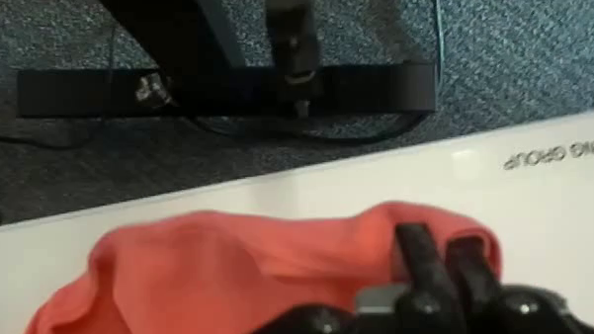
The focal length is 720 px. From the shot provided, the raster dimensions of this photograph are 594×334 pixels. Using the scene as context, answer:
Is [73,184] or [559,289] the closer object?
[559,289]

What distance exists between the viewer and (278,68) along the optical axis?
0.337m

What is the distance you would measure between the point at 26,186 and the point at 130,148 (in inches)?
6.85

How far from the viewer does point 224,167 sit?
112.3 centimetres

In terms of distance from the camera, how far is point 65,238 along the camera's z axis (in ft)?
1.190

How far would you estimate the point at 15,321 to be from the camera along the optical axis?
0.359 m

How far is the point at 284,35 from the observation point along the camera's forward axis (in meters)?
0.273

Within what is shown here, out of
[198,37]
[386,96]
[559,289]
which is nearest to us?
[559,289]

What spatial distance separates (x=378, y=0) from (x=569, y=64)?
30.7cm

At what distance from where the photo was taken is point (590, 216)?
34.6 cm

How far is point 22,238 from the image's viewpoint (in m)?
0.364

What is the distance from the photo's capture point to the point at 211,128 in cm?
112.8

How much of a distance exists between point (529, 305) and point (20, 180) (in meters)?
1.113

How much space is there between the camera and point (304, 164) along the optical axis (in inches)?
44.13

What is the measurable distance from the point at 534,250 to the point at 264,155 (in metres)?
0.796

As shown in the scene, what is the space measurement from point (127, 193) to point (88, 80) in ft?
0.595

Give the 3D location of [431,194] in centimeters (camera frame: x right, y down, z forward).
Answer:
(6.5, 1.3, 35.1)

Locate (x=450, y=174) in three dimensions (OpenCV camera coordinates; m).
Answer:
(0.074, 0.004, 0.351)

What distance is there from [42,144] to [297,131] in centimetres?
39.9

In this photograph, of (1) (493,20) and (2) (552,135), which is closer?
(2) (552,135)

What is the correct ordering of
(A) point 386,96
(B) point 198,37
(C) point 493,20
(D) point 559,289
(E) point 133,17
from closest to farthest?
(D) point 559,289
(E) point 133,17
(B) point 198,37
(A) point 386,96
(C) point 493,20

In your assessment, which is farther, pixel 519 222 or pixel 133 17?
pixel 133 17

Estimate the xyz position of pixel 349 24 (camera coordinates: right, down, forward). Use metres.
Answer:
(0.081, -0.222, 1.130)
